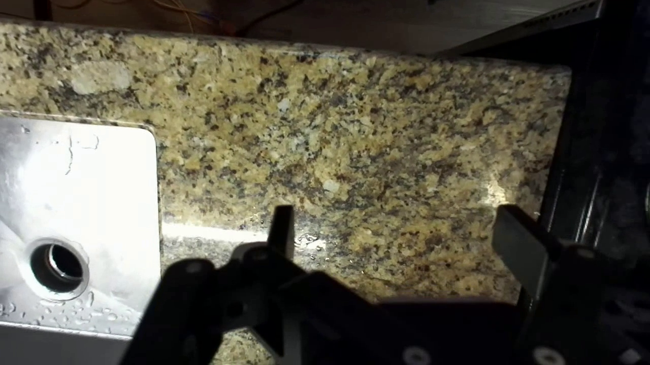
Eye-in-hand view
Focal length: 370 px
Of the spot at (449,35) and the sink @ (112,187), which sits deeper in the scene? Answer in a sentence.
Of the spot at (449,35) and the sink @ (112,187), the one farther from the camera is the spot at (449,35).

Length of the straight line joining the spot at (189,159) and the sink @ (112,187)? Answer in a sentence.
A string stretched from the spot at (189,159) to the sink @ (112,187) would measure 25.3 centimetres.

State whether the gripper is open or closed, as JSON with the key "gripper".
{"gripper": "open"}

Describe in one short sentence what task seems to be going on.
The gripper is held over a mostly bare countertop, with no clear task visible yet.

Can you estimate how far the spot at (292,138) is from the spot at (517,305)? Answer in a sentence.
distance from the spot at (517,305) to the spot at (292,138) is roughly 30.6 centimetres

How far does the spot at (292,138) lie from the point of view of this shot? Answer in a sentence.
Along the camera's viewing axis, the spot at (292,138) is 37.5 centimetres out.

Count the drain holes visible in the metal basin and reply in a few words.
One drain hole

